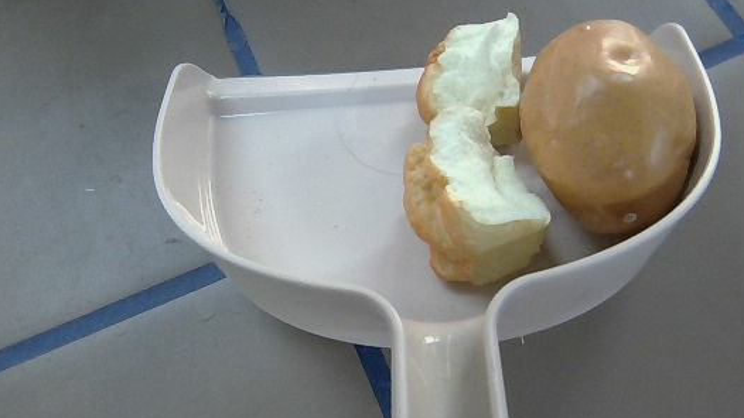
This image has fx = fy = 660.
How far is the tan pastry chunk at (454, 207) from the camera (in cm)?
23.1
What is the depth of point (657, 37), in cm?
27.3
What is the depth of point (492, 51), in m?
0.265
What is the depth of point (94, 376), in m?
0.293
